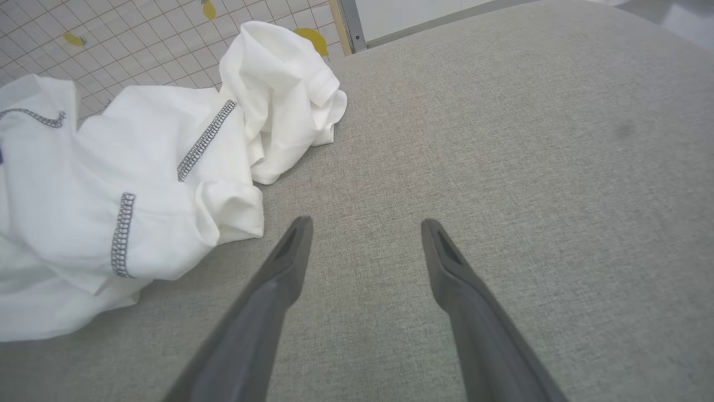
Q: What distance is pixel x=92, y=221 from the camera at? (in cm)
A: 13.6 centimetres
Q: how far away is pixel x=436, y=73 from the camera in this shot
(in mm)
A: 250 millimetres
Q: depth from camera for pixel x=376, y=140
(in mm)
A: 210 millimetres
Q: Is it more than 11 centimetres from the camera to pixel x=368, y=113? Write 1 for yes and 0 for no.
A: 1
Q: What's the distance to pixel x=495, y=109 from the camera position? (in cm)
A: 20.3 centimetres
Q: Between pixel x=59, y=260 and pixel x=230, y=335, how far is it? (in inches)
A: 5.3 inches
